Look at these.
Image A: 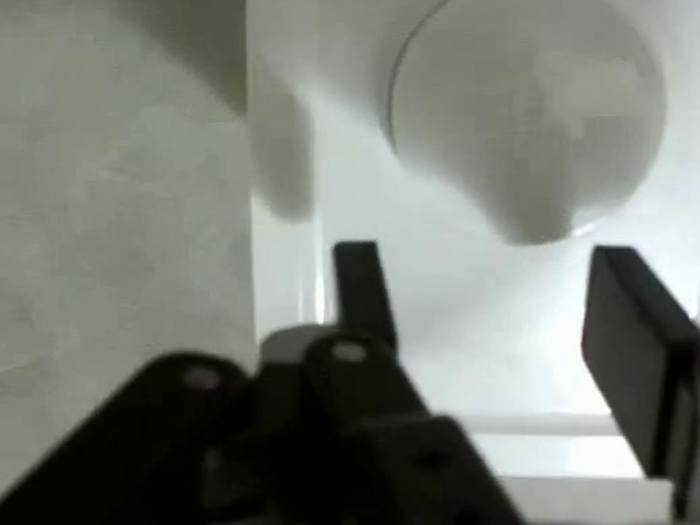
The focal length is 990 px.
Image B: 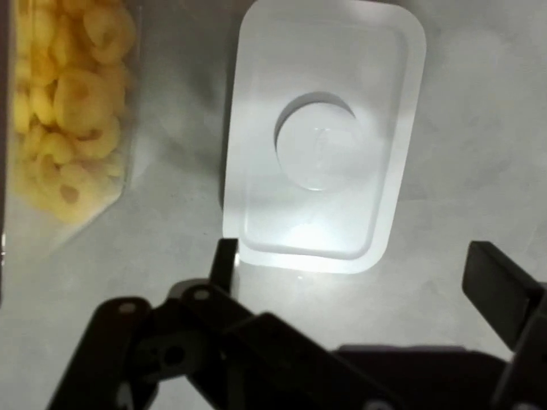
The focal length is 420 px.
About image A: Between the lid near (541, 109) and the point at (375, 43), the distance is 3.3 centimeters.
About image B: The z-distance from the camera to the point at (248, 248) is 28.2 centimeters.
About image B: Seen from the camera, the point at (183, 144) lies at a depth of 28.4 centimeters.
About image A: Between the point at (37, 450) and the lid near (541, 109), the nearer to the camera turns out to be the lid near (541, 109).
